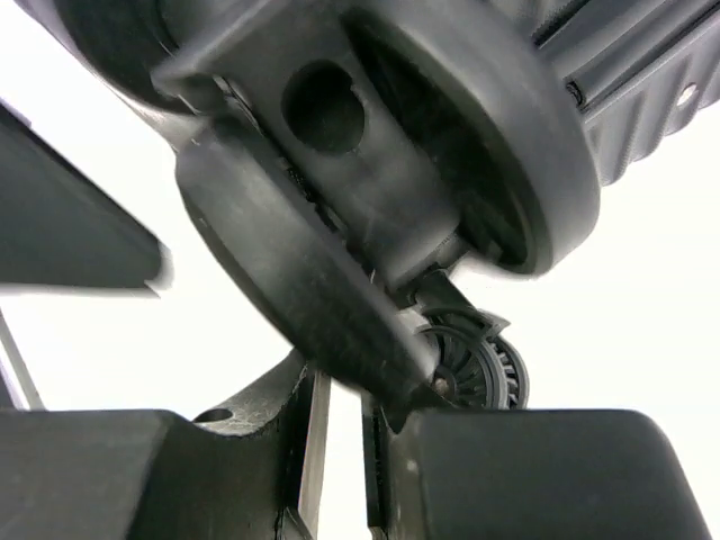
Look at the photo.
Prompt: depth check: the point at x=681, y=415 beyond the point at x=669, y=168?
Response: No.

Prompt: Not the pixel distance, the real one: how far is the point at x=681, y=415 from the point at x=14, y=182? A rough figure will do.
Response: 23 centimetres.

Prompt: Of the point at x=14, y=182 and the point at x=280, y=489, which has the smaller depth?
Response: The point at x=280, y=489.

Prompt: Quick one: the point at x=39, y=358 or the point at x=599, y=370, which is farther out from the camera?
Response: The point at x=39, y=358.

Prompt: Please give distance of the point at x=177, y=357 from the point at x=280, y=489. A rough figure will do.
Response: 26 centimetres.

Prompt: the depth at the point at x=177, y=357? A rough figure will do.
Response: 30 centimetres.

